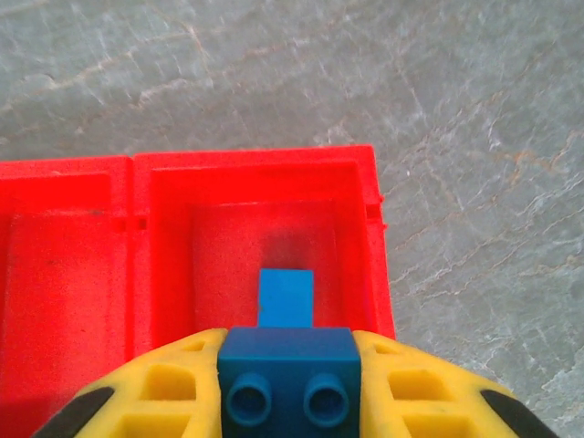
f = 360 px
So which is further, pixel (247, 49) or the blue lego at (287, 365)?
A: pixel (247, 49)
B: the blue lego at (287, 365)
A: pixel (247, 49)
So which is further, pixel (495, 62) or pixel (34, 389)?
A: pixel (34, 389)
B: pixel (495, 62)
B: pixel (495, 62)
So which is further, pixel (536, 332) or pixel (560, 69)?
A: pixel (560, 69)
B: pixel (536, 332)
A: pixel (560, 69)
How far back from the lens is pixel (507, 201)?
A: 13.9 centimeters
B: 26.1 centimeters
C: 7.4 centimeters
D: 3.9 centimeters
B: 26.1 centimeters
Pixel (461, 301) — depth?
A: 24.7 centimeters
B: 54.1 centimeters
A: 24.7 centimeters
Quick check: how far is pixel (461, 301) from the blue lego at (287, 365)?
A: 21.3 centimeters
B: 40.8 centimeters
A: 21.3 centimeters
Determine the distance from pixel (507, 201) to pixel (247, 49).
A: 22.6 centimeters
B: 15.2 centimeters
A: 22.6 centimeters
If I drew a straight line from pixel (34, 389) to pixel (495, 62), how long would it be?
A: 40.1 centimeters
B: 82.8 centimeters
A: 40.1 centimeters
